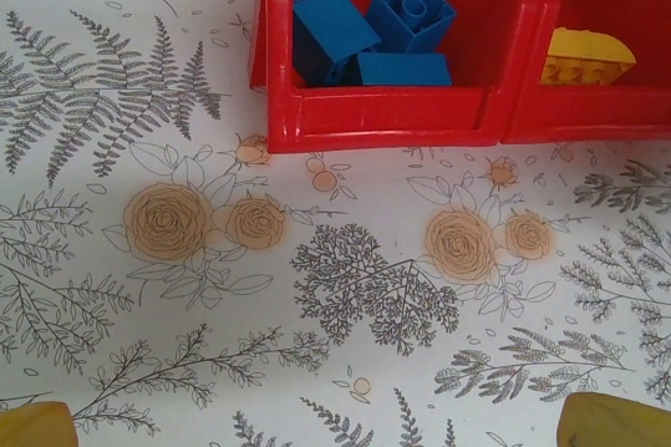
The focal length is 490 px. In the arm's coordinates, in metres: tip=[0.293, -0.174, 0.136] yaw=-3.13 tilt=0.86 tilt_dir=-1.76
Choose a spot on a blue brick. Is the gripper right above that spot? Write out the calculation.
Blue brick: pixel (370, 69)
Going straight down, the gripper lands at: (250, 434)
Error right in the picture ≈ 0.049 m
Error up in the picture ≈ 0.165 m
Picture right, in the arm's axes = (cos(yaw), sin(yaw)) = (cos(-3.13), sin(-3.13)) = (-1.000, -0.012)
Picture up, in the arm's axes = (-sin(yaw), cos(yaw)) = (0.012, -1.000)
Move = error right × picture right + error up × picture up = 0.049 × (-1.000, -0.012) + 0.165 × (0.012, -1.000) = (-0.047, -0.166) m
Target = tip + move = (0.293, -0.174) + (-0.047, -0.166) = (0.246, -0.340) m
Distance to move = √((-0.047)² + (-0.166)²) = 0.173 m
Lined up (within 0.02 m)? 0.173 ≥ 0.02, so no
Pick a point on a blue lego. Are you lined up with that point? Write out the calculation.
Blue lego: pixel (408, 14)
Going straight down, the gripper lands at: (250, 434)
Error right in the picture ≈ 0.068 m
Error up in the picture ≈ 0.194 m
Picture right, in the arm's axes = (cos(yaw), sin(yaw)) = (cos(-3.13), sin(-3.13)) = (-1.000, -0.012)
Picture up, in the arm's axes = (-sin(yaw), cos(yaw)) = (0.012, -1.000)
Move = error right × picture right + error up × picture up = 0.068 × (-1.000, -0.012) + 0.194 × (0.012, -1.000) = (-0.066, -0.195) m
Target = tip + move = (0.293, -0.174) + (-0.066, -0.195) = (0.227, -0.369) m
Distance to move = √((-0.066)² + (-0.195)²) = 0.206 m
Lined up (within 0.02 m)? 0.206 ≥ 0.02, so no
